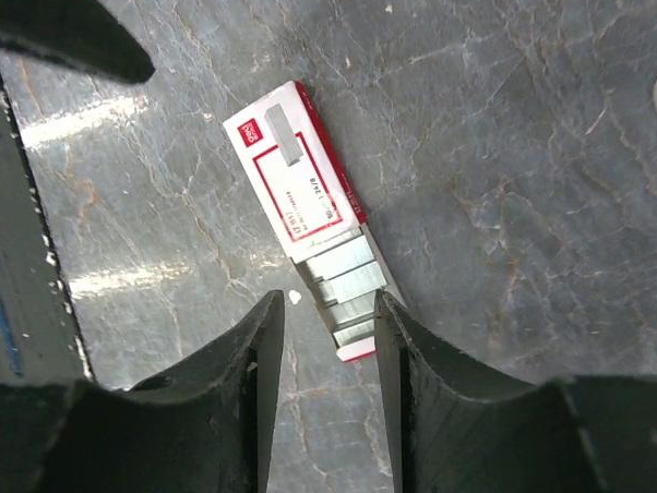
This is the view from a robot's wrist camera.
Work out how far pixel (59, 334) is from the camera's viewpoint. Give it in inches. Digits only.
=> 10.7
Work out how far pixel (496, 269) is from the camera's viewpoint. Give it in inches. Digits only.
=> 7.2
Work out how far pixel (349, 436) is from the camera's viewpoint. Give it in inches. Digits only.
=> 8.9
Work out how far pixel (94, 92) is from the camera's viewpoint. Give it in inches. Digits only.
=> 8.9
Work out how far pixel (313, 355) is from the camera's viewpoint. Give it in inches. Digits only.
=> 8.7
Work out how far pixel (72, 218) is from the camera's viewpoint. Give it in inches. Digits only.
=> 9.8
